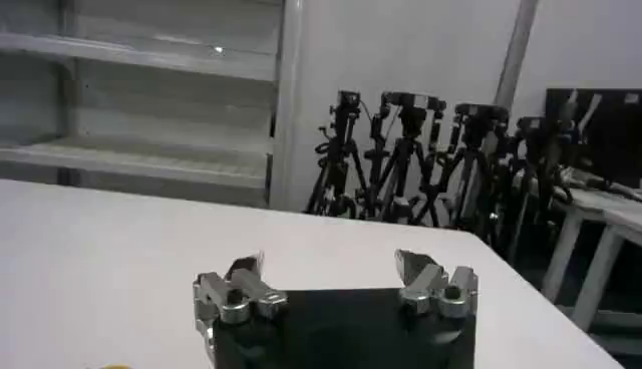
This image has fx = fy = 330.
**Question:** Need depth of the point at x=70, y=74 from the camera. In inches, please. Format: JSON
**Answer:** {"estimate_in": 54.2}

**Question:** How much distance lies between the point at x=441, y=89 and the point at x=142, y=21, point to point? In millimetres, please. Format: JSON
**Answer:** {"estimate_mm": 1371}

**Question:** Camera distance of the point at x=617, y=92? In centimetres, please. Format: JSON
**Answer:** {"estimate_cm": 123.6}

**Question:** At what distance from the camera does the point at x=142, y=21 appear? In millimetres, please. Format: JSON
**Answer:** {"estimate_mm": 1359}

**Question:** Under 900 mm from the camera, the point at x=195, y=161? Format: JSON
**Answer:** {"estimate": false}

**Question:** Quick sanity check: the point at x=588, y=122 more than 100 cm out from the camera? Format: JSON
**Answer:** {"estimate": true}

